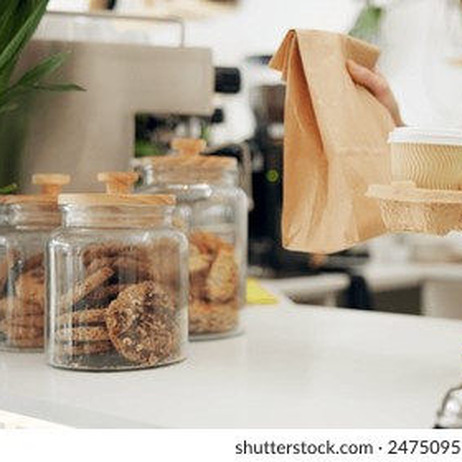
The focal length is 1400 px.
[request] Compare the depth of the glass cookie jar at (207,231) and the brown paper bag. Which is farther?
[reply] The glass cookie jar.
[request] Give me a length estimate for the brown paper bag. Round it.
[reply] Roughly 26 centimetres at its longest.
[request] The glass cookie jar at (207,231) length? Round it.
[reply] Estimated 27 centimetres.
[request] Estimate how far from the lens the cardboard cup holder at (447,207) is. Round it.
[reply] Roughly 145 centimetres from the viewpoint.
